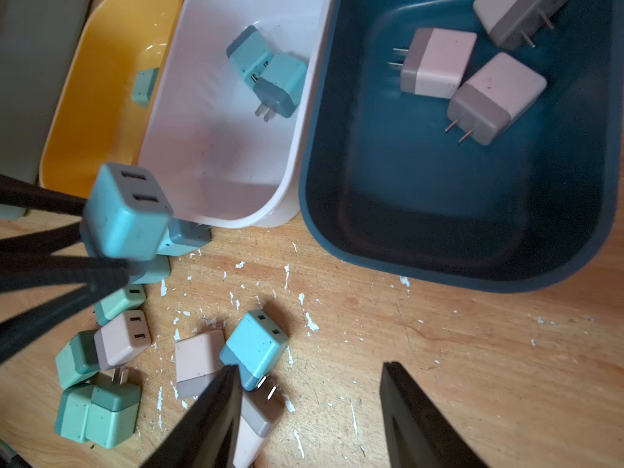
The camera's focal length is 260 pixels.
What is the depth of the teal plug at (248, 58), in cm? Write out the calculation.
Real size ≈ 4.0 cm
Edge pixels: (236, 70), (265, 42)
Size in the image = √((265 − 236)² + (70 − 42)²) = 40 px
Distance from the camera = focal length × real size / size in the image = 260 × 4.0 / 40 = 26.0 cm
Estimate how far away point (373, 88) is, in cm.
24.6
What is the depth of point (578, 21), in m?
0.165
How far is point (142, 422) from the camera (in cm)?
27.2
